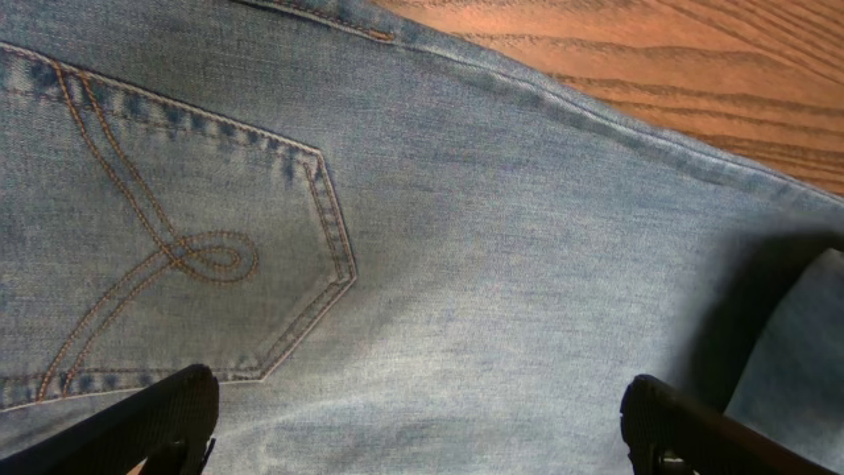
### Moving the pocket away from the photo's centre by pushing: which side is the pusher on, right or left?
Right.

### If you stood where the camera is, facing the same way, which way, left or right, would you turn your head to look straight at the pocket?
Left.

